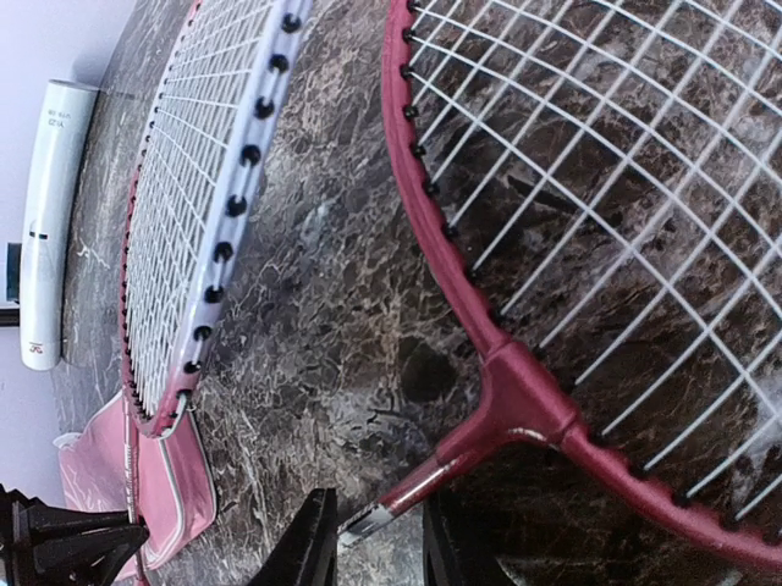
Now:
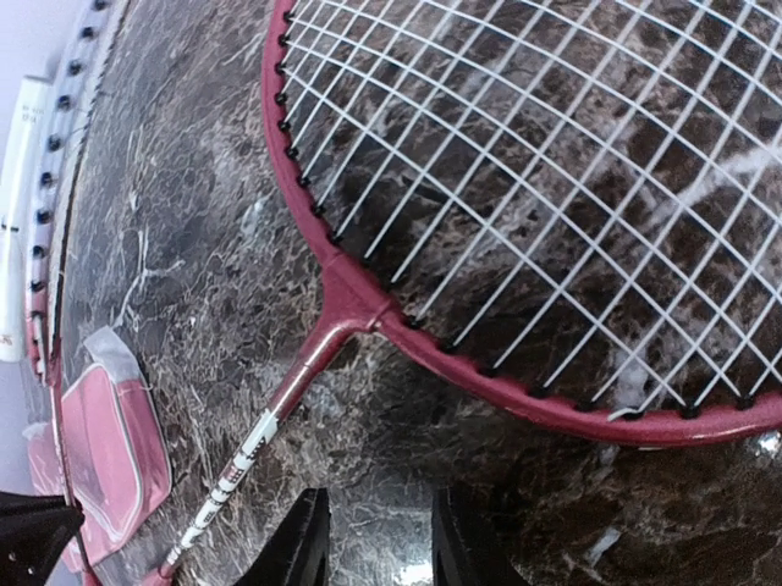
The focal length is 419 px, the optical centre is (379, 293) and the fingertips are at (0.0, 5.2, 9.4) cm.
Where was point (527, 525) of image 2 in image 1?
[644, 571]
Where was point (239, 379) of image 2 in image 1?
[301, 407]
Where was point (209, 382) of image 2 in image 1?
[263, 408]
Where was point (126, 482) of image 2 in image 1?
[166, 507]
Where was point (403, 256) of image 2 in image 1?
[516, 274]
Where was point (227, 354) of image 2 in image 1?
[286, 379]
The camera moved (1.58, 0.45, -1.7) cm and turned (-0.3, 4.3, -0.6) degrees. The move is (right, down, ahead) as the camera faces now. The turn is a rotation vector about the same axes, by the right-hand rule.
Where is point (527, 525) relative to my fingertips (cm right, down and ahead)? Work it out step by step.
Same point in image 1: (644, 571)
Lens distortion: too large to triangulate
Estimated depth: about 8.4 cm
Right of the camera: about 3.4 cm
Down from the camera: about 5.4 cm
From the fingertips = (right, down, depth) - fingertips = (3.4, 5.4, 8.4) - (0.0, 5.2, 9.4) = (3.4, 0.2, -1.0) cm
Between the fingers? maybe
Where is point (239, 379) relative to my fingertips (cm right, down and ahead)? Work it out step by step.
Same point in image 1: (301, 407)
Lens distortion: too large to triangulate
Estimated depth: about 14.3 cm
Right of the camera: about -5.0 cm
Down from the camera: about 3.1 cm
From the fingertips = (right, down, depth) - fingertips = (-5.0, 3.1, 14.3) - (0.0, 5.2, 9.4) = (-5.0, -2.1, 4.9) cm
Between the fingers? no
